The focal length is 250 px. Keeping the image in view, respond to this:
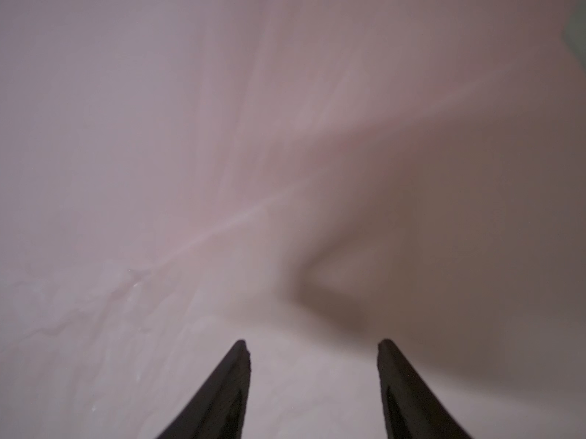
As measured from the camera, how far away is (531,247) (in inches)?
3.39

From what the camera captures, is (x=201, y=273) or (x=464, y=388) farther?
(x=201, y=273)

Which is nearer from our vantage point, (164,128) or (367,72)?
(367,72)

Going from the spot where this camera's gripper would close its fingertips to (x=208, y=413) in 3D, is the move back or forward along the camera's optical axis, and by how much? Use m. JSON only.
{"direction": "back", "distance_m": 0.031}

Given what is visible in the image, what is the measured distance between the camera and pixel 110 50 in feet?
0.483

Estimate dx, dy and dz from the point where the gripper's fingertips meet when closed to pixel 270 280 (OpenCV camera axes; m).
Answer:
(-0.018, -0.020, 0.027)

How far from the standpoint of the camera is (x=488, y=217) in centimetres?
9.0

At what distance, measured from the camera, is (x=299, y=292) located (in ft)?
0.385

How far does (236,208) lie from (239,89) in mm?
54

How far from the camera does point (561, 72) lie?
80 millimetres

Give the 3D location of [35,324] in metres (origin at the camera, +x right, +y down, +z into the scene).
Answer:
(-0.166, 0.063, 0.177)

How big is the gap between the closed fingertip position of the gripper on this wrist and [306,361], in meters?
0.027

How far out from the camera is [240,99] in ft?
0.395

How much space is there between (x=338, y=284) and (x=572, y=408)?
95 millimetres

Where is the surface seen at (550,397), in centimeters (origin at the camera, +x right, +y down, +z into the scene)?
(9.8, 6.4, 8.6)

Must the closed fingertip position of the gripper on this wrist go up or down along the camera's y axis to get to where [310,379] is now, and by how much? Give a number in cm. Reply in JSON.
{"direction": "down", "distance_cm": 2.3}

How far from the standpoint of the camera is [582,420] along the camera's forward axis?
8.3 centimetres

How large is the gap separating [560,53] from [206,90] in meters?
0.148

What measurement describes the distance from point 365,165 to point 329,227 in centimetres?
3.0

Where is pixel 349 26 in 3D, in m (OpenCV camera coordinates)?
(0.025, -0.078, 0.103)

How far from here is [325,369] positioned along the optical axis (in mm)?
115

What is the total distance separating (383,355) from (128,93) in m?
0.176

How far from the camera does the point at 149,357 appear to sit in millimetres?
147

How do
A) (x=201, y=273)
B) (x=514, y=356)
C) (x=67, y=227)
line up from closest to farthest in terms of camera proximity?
(x=514, y=356) < (x=201, y=273) < (x=67, y=227)

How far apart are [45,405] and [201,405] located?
0.189 meters

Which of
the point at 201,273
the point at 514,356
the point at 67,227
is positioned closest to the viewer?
the point at 514,356
